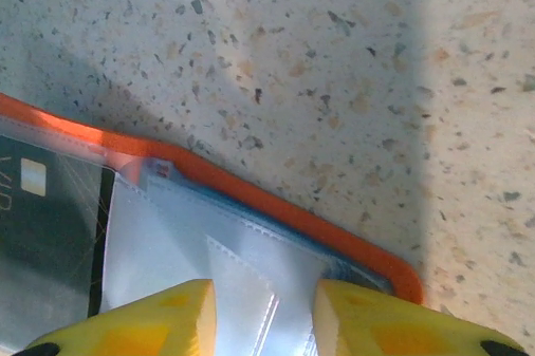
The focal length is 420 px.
Looking at the image, how far left or right of the fingertips is the black VIP card near (36,207)?
A. left 7.0 centimeters
B. right 7.0 centimeters
Answer:
A. left 7.0 centimeters
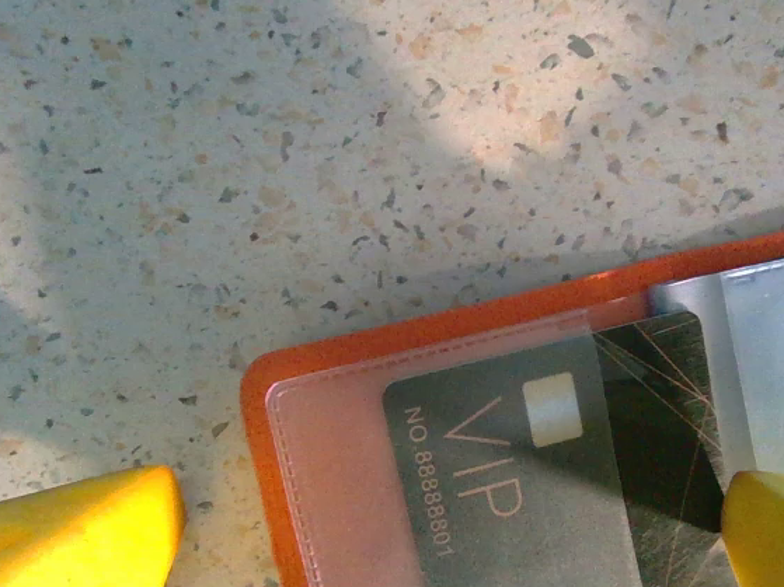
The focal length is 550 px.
Looking at the image, how far left or right of the fingertips is the black VIP credit card near (558,464) (centimeters)?
Answer:
right 1.8 centimeters
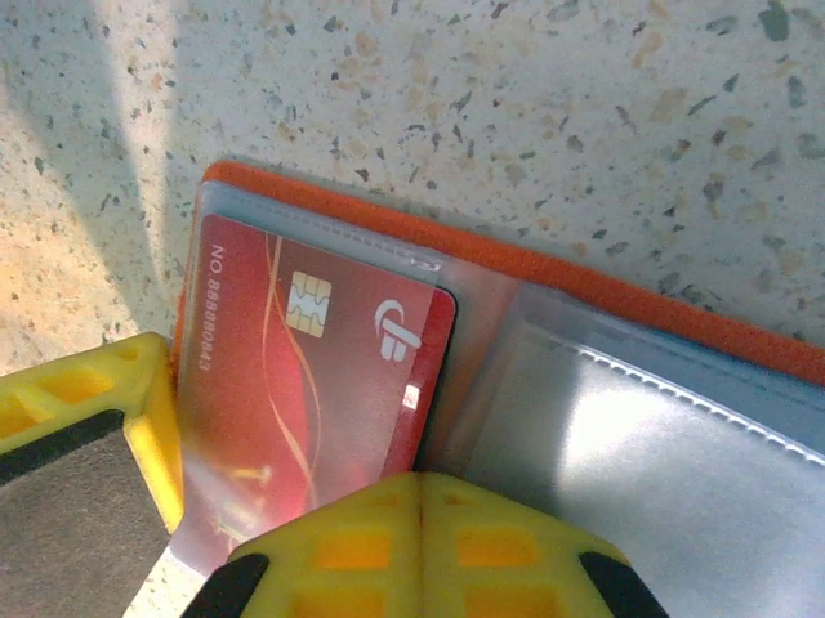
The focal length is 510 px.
Looking at the image, how far left or right of the fingertips is the red credit card near (313,354)?
A. left 2.0 centimeters
B. right 2.0 centimeters
Answer:
A. left 2.0 centimeters
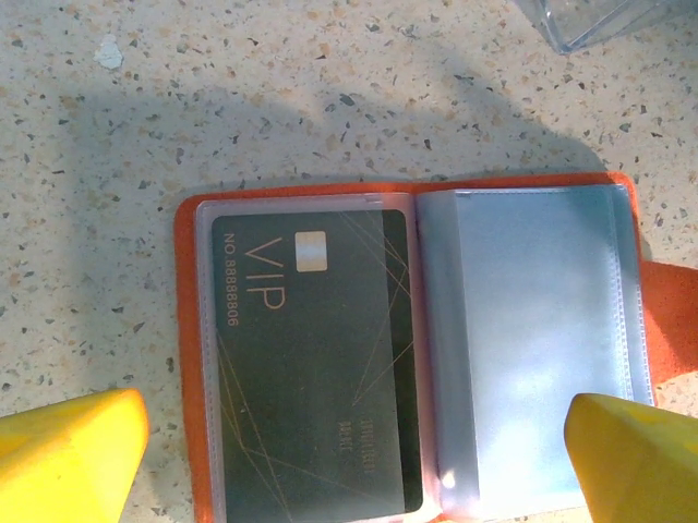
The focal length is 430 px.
Looking at the image, how far left or right of the fingertips is the black VIP credit card near (313,305) (centimeters)?
Answer:
left 1.2 centimeters
